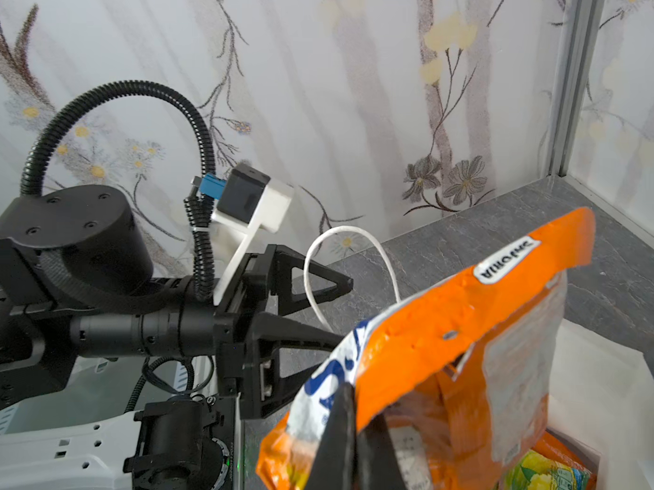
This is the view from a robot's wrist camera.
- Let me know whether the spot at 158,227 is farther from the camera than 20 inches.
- yes
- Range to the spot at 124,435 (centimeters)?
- About 38.8 centimeters from the camera.
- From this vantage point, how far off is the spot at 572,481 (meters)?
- I'd say 0.282 meters.
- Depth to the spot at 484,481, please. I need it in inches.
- That's 4.5 inches.
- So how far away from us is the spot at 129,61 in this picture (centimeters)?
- Roughly 43.4 centimeters from the viewpoint.
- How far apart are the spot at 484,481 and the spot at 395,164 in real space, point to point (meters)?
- It comes to 0.546 meters.
